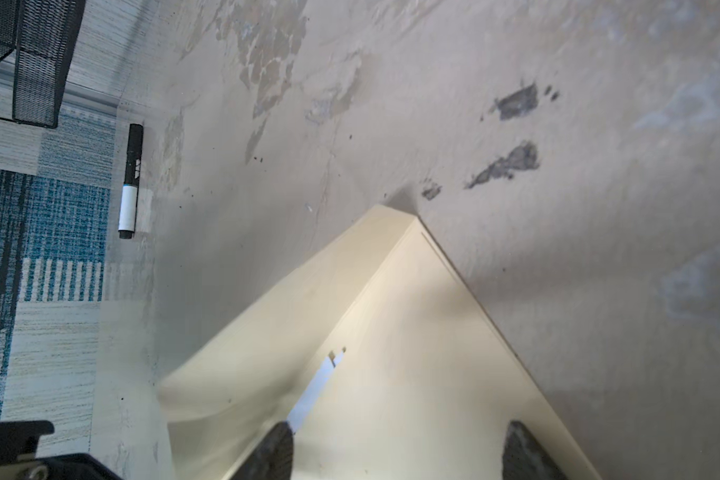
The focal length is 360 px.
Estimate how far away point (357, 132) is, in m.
0.162
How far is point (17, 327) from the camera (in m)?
0.592
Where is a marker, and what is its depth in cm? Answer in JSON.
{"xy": [135, 140], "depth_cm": 48.2}
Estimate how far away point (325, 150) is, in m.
0.179
